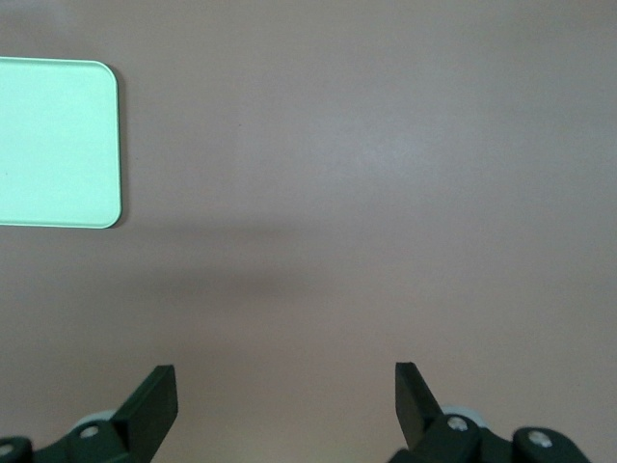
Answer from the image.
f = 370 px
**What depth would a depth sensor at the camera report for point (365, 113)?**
Roughly 60.0 centimetres.

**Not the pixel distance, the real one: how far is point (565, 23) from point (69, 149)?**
81.8 centimetres or so.

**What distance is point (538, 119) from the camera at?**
Looks like 60.0 centimetres.

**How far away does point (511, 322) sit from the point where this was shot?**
It's 64.9 centimetres away.

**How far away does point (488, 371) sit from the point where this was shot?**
Roughly 66.3 centimetres from the viewpoint.

